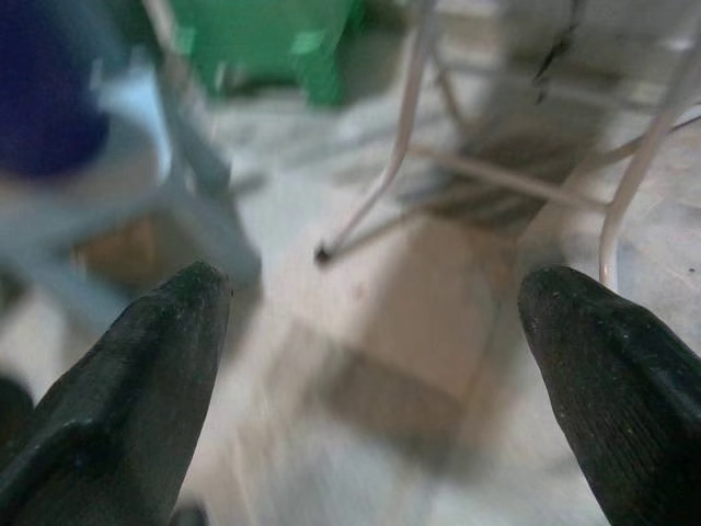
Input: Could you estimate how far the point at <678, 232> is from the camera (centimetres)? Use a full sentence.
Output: The depth of the point at <678, 232> is 78.4 cm.
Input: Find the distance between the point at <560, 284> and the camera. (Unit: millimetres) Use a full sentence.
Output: In this image, the depth of the point at <560, 284> is roughly 86 mm.
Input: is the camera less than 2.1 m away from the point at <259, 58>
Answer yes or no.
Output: yes
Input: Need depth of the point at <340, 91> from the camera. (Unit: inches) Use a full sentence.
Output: The range from the camera to the point at <340, 91> is 39.6 in.
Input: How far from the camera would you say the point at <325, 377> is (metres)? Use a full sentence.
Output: Relative to the camera, the point at <325, 377> sits at a depth of 0.757 m.
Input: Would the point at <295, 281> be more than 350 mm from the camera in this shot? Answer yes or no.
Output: yes
